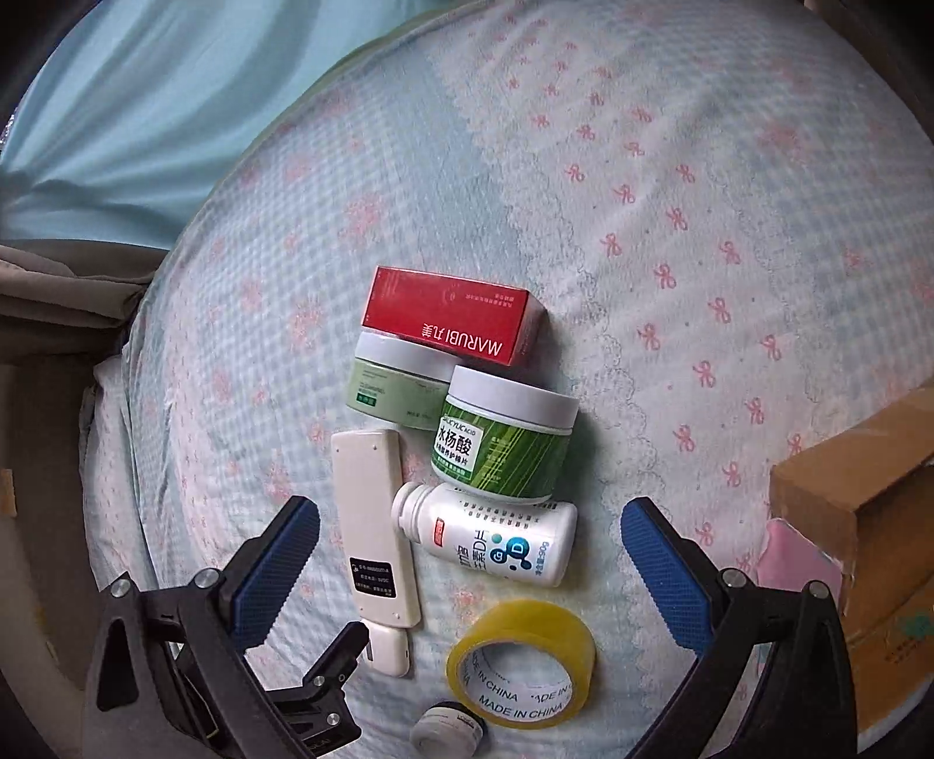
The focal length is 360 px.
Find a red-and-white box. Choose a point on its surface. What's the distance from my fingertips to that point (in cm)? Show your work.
Where the fingertips would meet: pixel (470, 498), depth ≈ 12.9 cm
Red-and-white box: pixel (468, 317), depth ≈ 18.9 cm
Forward = object depth - fingertip depth = 18.9 - 12.9 = 6.0 cm
Right of the fingertips ≈ -0.1 cm
Down from the fingertips ≈ -8.0 cm
Distance = √(forward² + right² + down²) = √(6.0² + (-0.1)² + (-8.0)²) = 10.0 cm
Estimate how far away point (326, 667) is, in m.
0.136
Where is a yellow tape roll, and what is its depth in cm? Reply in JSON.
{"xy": [549, 628], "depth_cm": 17.8}
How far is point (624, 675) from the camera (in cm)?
17.5
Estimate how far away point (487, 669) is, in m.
0.212
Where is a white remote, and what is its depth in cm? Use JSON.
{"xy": [368, 470], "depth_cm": 24.7}
